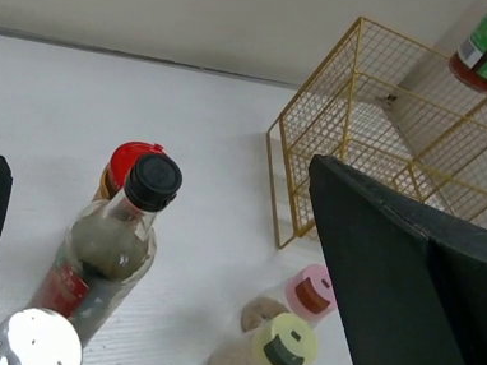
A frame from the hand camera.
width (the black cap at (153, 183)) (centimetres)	3
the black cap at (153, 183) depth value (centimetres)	29
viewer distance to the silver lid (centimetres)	30
